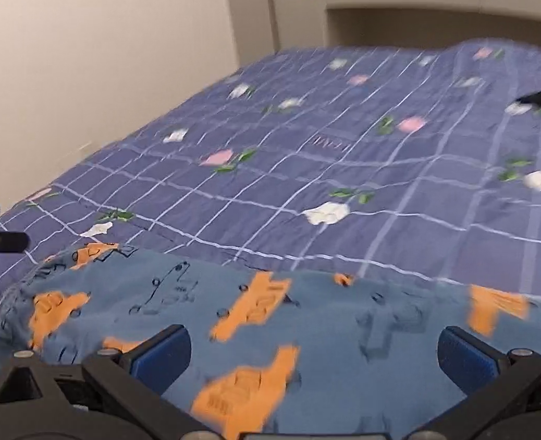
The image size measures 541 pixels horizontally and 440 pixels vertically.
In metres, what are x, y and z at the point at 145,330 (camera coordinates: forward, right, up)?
(0.290, -0.102, -0.086)

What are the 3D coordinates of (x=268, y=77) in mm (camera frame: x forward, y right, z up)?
(931, -10, 358)

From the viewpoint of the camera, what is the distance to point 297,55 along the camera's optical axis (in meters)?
1.114

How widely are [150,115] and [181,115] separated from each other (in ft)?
2.944

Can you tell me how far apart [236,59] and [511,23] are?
53.40 inches

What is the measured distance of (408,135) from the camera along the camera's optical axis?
53.5 centimetres

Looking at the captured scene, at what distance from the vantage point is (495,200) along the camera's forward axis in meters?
0.356

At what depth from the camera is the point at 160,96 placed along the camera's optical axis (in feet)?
5.305

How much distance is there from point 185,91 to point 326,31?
702mm

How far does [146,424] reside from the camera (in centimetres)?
6.0

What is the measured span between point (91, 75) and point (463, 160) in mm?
1391

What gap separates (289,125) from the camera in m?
0.635

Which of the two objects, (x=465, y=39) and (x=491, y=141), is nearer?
(x=491, y=141)

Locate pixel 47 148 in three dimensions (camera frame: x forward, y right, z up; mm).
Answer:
(1260, -840, 271)

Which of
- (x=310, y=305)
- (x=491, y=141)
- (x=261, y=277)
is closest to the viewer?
(x=310, y=305)

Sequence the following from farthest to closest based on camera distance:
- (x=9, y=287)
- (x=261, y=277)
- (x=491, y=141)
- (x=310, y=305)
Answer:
(x=491, y=141) → (x=9, y=287) → (x=261, y=277) → (x=310, y=305)

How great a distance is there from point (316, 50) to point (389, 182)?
0.869 m

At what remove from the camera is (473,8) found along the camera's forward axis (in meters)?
1.205

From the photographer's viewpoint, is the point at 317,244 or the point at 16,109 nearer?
the point at 317,244

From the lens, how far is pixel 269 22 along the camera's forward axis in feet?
5.676

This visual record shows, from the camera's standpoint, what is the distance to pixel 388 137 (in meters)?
0.545

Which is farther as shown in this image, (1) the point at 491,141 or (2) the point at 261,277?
(1) the point at 491,141

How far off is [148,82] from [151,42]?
180 mm
